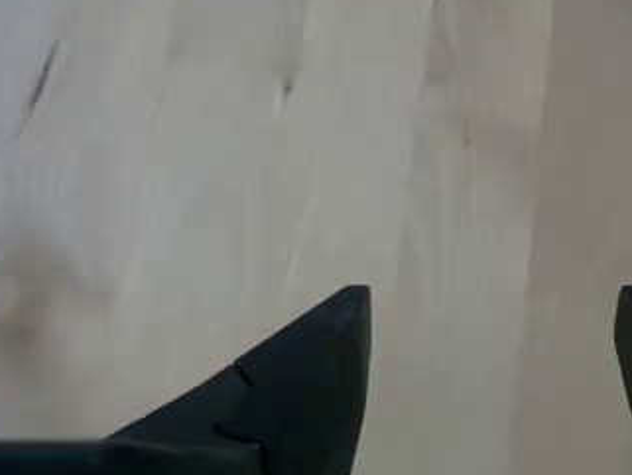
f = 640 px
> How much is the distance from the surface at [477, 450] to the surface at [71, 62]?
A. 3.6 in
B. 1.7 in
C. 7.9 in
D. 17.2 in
C. 7.9 in
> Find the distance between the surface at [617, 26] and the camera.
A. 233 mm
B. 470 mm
A. 233 mm
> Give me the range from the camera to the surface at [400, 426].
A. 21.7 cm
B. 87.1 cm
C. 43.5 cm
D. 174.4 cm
A. 21.7 cm
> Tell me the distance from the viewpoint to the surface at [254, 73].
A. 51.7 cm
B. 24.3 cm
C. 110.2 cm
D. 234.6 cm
B. 24.3 cm
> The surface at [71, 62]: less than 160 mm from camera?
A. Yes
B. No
B. No
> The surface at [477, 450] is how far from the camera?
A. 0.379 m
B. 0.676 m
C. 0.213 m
C. 0.213 m
